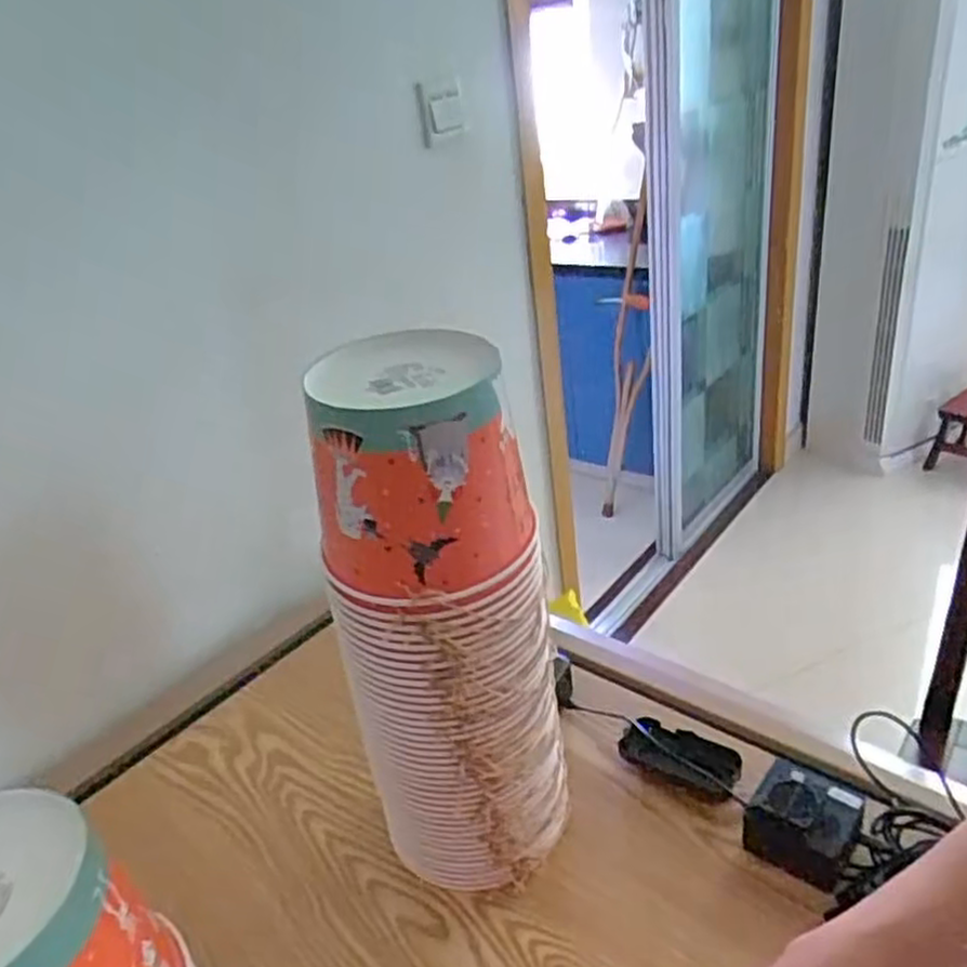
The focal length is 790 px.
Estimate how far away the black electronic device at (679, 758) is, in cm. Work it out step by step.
Endpoints: (622, 731), (738, 780)
Actual span: about 11.7 cm
Apparent span = sqrt((738 - 622)^2 + (780 - 731)^2) = 126 px
Depth = focal length * actual span / apparent span = 790 * 11.7 / 126 = 73.4 cm
